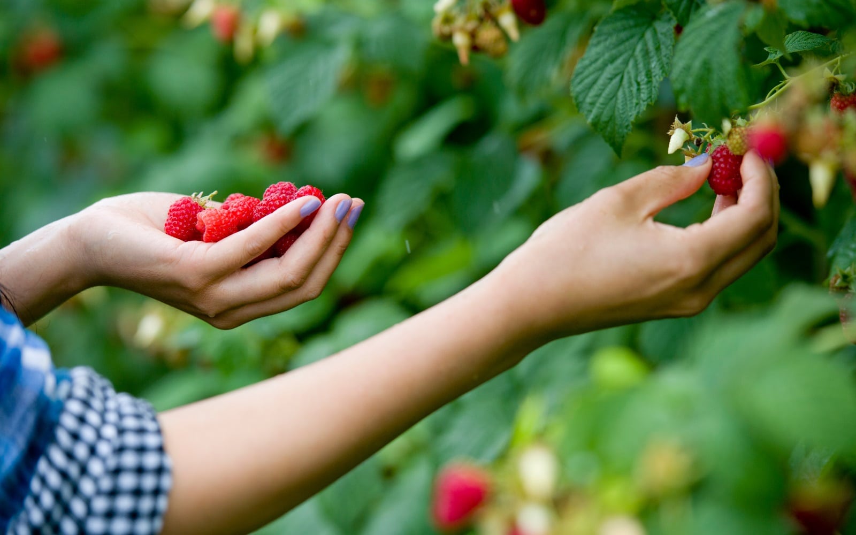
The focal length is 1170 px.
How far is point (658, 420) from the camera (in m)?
0.513
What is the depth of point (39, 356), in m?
0.514
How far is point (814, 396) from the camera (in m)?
0.487
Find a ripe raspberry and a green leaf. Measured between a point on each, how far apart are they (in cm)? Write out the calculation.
Ripe raspberry: pixel (725, 171), depth ≈ 56.9 cm
Green leaf: pixel (623, 70), depth ≈ 60.7 cm
Offset across the image ≈ 7.1 cm
Depth offset = 60.7 - 56.9 = 3.8 cm
Total distance = √(offset across the image² + depth offset²) = √(7.1² + 3.8²) = 8.1 cm
